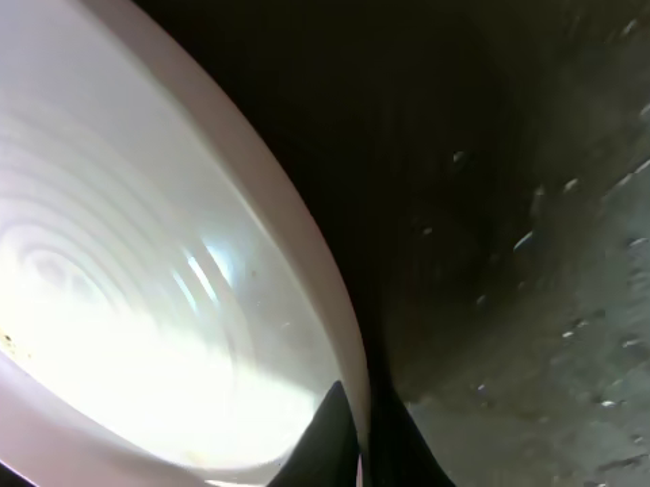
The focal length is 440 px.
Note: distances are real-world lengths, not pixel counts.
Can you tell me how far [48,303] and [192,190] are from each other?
82 millimetres

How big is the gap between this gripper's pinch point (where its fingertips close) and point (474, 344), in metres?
0.03

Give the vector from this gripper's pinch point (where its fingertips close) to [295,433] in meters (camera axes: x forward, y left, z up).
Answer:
(0.023, 0.016, -0.016)

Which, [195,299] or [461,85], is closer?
[461,85]

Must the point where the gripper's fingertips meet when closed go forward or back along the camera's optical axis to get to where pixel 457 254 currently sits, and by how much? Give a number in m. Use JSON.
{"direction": "back", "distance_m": 0.021}

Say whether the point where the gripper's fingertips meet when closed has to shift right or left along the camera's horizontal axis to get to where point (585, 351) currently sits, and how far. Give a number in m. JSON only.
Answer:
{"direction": "right", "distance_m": 0.037}

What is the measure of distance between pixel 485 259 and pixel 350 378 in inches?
1.46

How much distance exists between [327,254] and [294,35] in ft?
0.13

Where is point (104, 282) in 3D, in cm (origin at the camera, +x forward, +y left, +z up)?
(11.8, 5.6, -1.0)

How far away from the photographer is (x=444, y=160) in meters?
0.07

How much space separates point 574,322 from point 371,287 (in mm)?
36

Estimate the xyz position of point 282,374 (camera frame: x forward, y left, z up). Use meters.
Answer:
(0.106, 0.010, -0.031)

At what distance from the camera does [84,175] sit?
0.10 meters

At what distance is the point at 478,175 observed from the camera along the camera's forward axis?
2.55 inches

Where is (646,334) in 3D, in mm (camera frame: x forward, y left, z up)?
(67, -52, -15)

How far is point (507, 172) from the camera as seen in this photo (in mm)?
63

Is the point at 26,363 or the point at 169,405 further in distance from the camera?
the point at 26,363

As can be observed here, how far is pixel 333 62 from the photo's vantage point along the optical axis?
65 millimetres

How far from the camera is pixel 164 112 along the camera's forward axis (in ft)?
0.26

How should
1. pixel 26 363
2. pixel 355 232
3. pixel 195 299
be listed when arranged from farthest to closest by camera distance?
pixel 26 363 > pixel 195 299 > pixel 355 232

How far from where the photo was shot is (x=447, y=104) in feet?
0.20

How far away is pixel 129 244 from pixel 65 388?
9.8 cm

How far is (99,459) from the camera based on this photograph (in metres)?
0.18

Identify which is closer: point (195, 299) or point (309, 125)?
point (309, 125)

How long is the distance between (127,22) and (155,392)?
108 millimetres

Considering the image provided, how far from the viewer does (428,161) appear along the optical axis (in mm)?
67

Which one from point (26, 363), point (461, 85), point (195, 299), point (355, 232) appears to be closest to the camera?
point (461, 85)
